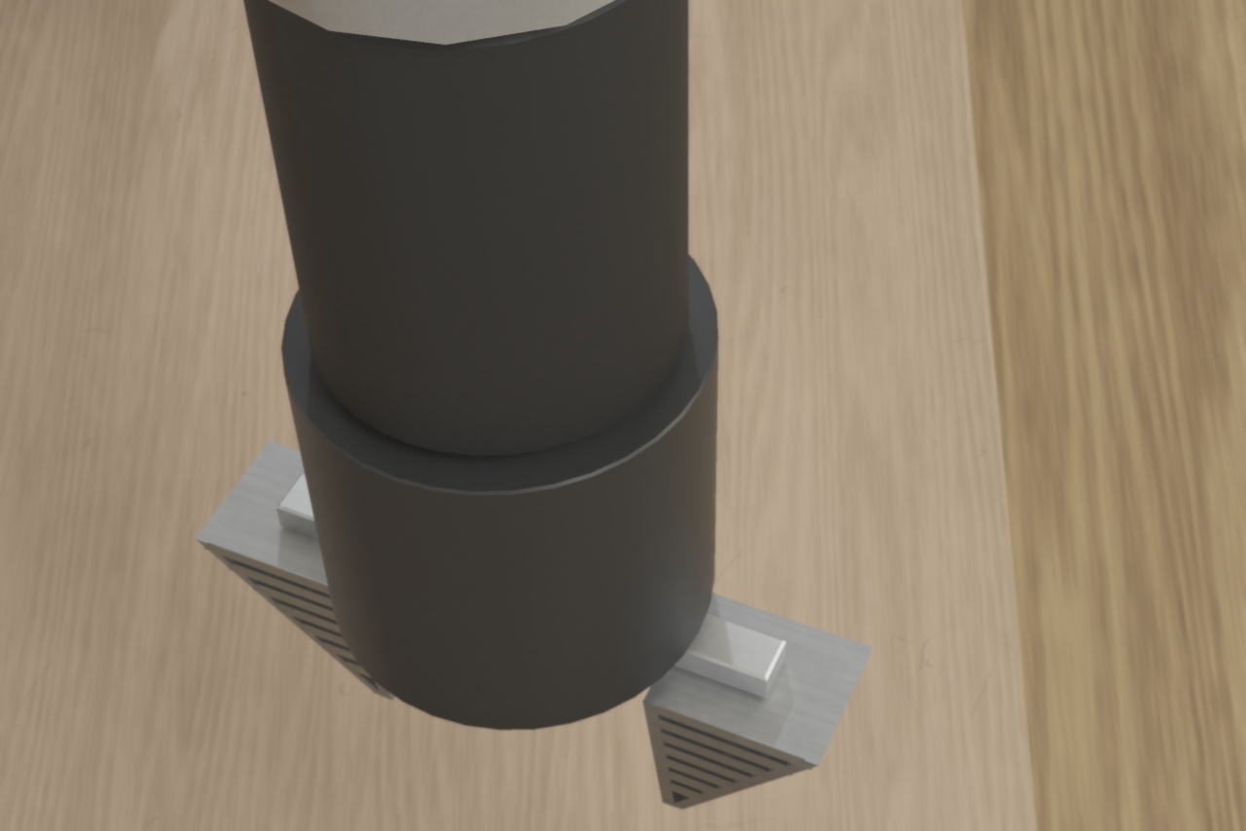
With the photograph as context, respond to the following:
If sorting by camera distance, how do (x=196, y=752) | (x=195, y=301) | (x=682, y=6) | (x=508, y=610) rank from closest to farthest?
(x=682, y=6) < (x=508, y=610) < (x=196, y=752) < (x=195, y=301)

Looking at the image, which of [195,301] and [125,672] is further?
[195,301]

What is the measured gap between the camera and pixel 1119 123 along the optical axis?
1.531 m

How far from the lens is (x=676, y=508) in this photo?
1.057ft

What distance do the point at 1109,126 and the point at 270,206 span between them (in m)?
1.012

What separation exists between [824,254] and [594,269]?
0.371 meters

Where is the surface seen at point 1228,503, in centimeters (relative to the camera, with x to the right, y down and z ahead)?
(40.8, 5.9, 139.4)

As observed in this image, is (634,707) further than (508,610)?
Yes

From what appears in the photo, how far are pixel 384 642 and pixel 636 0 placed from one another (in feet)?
0.421

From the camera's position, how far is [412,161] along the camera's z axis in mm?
259

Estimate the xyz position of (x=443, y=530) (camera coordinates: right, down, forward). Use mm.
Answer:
(-27, 17, 306)

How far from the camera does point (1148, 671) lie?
4.391 ft

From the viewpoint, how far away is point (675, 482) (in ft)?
1.041

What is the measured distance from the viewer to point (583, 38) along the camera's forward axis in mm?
251

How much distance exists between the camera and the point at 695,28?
26.77 inches

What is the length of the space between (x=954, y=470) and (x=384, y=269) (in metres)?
0.360

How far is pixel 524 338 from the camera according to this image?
0.283 meters

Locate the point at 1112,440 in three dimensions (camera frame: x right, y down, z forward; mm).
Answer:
(334, 17, 1413)

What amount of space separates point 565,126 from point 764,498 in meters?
0.355

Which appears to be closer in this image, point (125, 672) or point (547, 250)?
point (547, 250)

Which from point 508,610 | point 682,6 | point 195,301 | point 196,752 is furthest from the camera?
point 195,301

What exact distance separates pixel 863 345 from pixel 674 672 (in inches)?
11.22

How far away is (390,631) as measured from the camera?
0.333 meters
